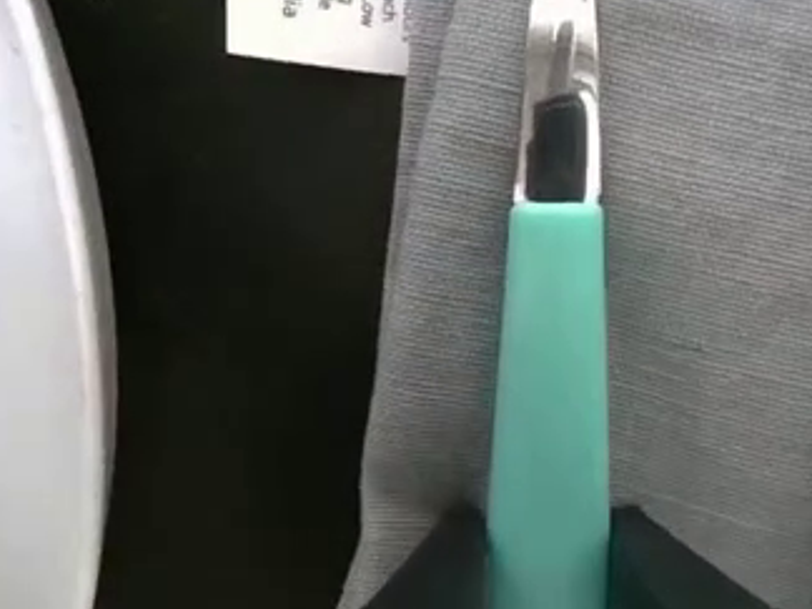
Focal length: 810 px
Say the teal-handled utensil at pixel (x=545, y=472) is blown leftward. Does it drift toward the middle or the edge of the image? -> the middle
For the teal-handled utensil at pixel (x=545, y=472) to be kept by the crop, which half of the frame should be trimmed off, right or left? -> left
